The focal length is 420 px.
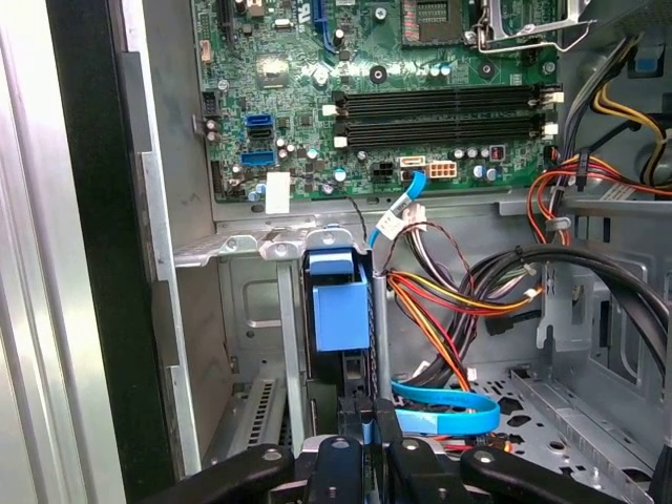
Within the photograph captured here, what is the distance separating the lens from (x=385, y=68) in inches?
11.12

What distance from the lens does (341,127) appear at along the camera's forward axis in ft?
0.890

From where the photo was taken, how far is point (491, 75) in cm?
28.5

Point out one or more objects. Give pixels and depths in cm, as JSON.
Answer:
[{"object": "disk", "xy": [340, 305], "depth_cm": 16.0}]

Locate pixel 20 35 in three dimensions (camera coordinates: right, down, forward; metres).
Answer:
(-0.220, -0.155, 0.287)

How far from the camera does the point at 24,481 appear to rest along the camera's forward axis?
0.338m

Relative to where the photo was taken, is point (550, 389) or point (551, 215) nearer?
point (551, 215)

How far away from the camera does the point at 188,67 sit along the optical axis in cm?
26.2

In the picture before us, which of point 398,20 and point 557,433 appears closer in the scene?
point 557,433

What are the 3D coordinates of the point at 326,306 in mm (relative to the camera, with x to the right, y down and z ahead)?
(-4, 19, 160)

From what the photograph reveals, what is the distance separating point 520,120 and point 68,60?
10.45 inches

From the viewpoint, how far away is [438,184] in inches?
11.65

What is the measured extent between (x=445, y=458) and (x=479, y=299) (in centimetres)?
18.1

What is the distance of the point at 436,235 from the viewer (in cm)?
31.1

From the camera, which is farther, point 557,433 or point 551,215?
point 551,215

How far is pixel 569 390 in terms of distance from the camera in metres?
0.301

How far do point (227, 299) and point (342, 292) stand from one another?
0.589ft

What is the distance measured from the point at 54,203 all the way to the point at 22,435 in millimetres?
191
